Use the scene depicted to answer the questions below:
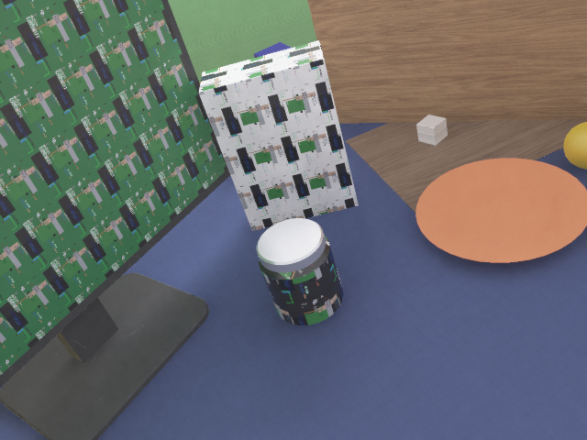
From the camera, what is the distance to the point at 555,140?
78.1cm

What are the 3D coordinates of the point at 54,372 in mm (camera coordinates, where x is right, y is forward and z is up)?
(-276, 667, -177)

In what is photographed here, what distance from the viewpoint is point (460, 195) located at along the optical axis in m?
0.734

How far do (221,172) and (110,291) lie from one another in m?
0.214

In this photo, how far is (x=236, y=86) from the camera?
66.7cm

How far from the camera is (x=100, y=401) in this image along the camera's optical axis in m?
0.615

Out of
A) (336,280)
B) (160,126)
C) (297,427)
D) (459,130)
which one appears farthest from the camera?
(459,130)

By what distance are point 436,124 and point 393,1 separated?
0.181 meters

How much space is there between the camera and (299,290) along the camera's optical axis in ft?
1.957

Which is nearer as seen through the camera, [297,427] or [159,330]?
[297,427]

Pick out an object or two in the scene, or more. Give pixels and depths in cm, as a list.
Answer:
- box [280, 135]: 70.8 cm
- plate [503, 210]: 69.4 cm
- jar [300, 271]: 58.7 cm
- cube [432, 129]: 82.8 cm

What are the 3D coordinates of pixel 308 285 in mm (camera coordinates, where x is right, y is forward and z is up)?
(16, 595, -68)

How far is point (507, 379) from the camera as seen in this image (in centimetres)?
52.5

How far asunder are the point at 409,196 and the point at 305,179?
0.463ft

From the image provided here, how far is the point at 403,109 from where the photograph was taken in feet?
2.966

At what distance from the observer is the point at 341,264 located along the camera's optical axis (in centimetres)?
70.0

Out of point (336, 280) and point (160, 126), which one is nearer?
point (336, 280)

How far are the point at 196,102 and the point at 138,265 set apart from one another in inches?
9.78
